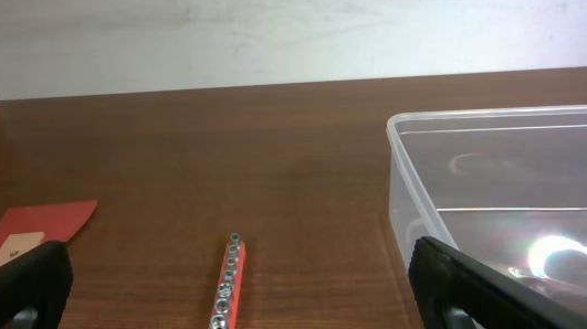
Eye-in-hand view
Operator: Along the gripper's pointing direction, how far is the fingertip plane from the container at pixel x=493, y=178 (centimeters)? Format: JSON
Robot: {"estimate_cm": 20}
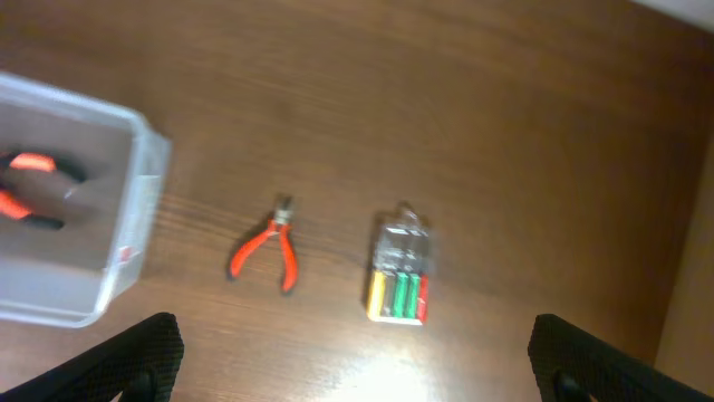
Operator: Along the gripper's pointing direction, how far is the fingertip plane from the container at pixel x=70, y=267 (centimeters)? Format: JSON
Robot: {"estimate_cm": 24}
